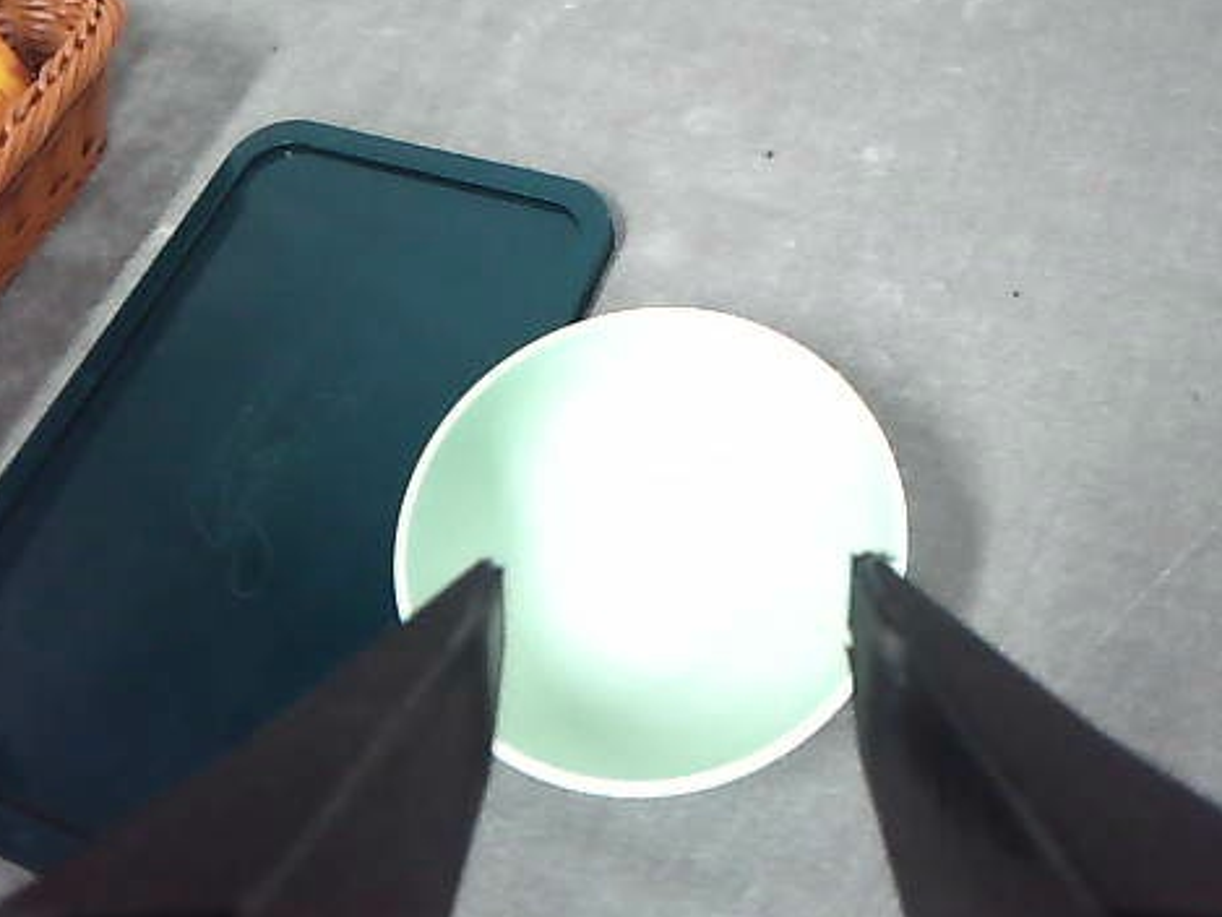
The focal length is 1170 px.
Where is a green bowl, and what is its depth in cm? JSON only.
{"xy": [676, 480], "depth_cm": 37.8}
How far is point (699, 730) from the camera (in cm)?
31.7
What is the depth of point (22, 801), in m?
0.342
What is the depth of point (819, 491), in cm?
35.3
